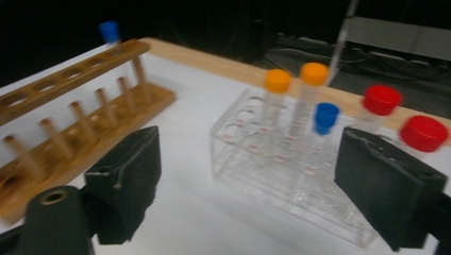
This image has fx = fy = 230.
Relative to the orange cap at (314, 70), where is the wooden test tube rack at (46, 166) along the camera's left/right, up/down and forward/back axes?
(1) 26.8cm to the left, then 8.9cm down, then 6.3cm forward
(2) 26.8cm to the left, then 8.9cm up, then 6.3cm forward
(3) 26.8cm to the right, then 8.9cm down, then 6.3cm forward
(4) 26.8cm to the right, then 8.9cm up, then 6.3cm forward
(1) 26.8cm to the left, then 8.9cm down, then 6.3cm forward
Is the orange cap at (314, 70) too wide relative to a 3cm gripper opening?
(1) Yes
(2) No
(2) No
Which horizontal direction in the frame leads the wooden test tube rack at (46, 166) to the smooth orange-capped tube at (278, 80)?
(1) right
(2) left
(1) right
quick one: in the image, would the smooth orange-capped tube go down or up to get to the wooden test tube rack at (46, 166)?
(1) down
(2) up
(1) down
Does the smooth orange-capped tube come in narrower than 2.9cm?
(1) Yes
(2) No
(1) Yes
